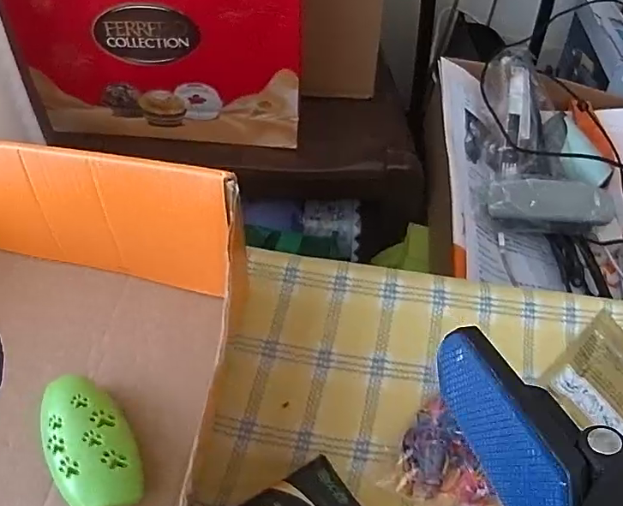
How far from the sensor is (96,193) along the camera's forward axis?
0.246 meters

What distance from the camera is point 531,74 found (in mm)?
604

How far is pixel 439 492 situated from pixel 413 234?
47.0 cm

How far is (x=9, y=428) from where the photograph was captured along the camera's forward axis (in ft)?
0.790

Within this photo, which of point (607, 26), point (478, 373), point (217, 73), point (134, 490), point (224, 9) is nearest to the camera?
point (478, 373)

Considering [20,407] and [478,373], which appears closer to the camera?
[478,373]

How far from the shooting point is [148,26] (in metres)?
0.481

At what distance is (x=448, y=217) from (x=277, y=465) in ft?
1.193

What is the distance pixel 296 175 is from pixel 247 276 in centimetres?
34.0

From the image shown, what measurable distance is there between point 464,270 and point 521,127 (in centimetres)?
20.9

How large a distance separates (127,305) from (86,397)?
0.071 meters

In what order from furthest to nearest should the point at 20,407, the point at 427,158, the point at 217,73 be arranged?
the point at 427,158 > the point at 217,73 > the point at 20,407

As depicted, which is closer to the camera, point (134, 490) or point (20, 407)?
point (134, 490)

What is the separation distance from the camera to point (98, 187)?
0.796 feet

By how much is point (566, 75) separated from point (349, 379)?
0.901 meters

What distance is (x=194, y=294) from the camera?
11.61 inches

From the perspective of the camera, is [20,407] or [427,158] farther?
[427,158]

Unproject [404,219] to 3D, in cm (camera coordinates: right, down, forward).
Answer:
(12.2, -4.2, 68.9)

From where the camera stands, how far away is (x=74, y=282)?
29.5 centimetres

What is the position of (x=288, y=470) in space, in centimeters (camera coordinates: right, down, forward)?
(-0.8, 10.9, 24.8)

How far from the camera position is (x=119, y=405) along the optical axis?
0.255 m

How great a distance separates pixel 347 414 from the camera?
26.6 centimetres

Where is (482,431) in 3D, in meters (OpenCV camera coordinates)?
(0.034, 0.035, 0.094)
